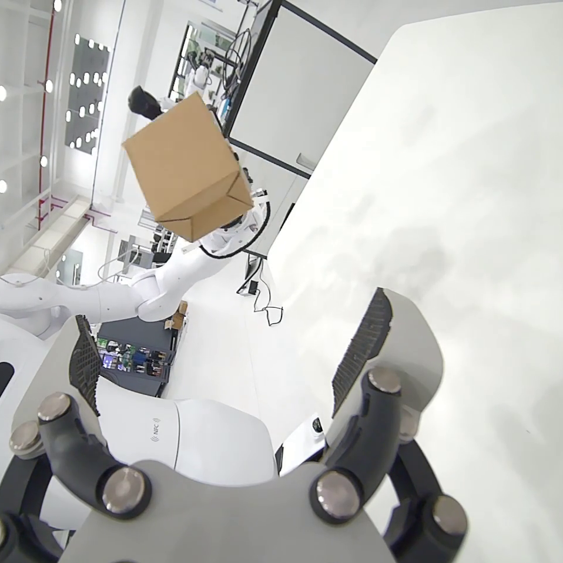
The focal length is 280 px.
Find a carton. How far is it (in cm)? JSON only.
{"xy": [187, 168], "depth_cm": 23.1}
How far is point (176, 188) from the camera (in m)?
0.23
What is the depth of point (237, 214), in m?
0.30
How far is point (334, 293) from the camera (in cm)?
51.1
